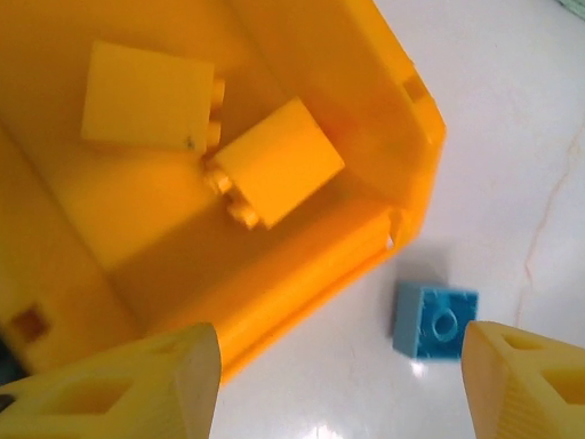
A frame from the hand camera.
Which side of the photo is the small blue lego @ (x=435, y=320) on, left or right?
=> right
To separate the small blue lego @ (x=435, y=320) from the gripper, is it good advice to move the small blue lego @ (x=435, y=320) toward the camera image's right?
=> yes
